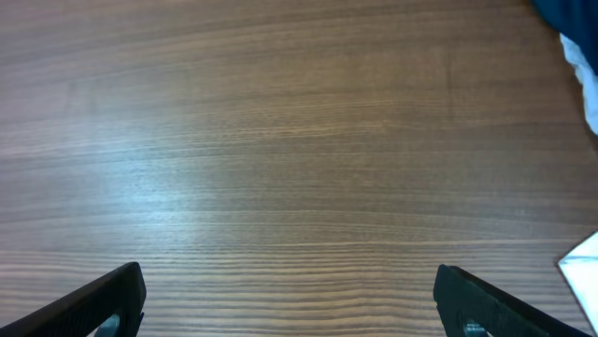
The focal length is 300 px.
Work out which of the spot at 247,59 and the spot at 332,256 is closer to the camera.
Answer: The spot at 332,256.
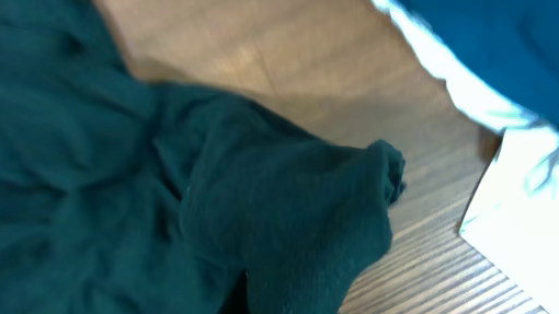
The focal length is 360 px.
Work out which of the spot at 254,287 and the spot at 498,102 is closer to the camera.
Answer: The spot at 254,287.
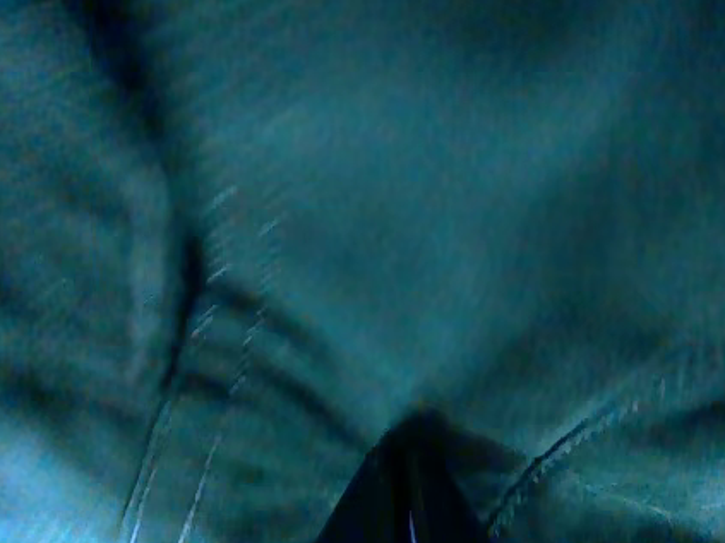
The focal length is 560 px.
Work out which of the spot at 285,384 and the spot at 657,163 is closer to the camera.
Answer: The spot at 657,163.
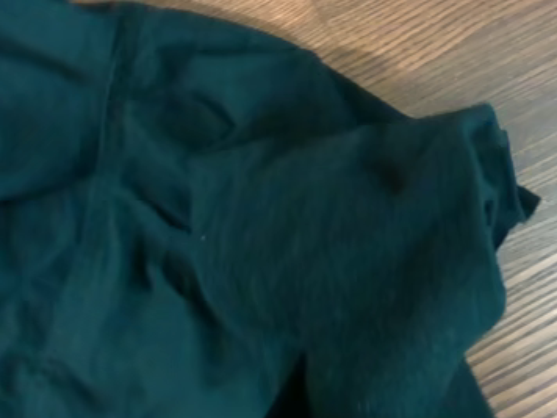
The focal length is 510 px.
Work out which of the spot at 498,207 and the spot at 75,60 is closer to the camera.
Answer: The spot at 498,207.
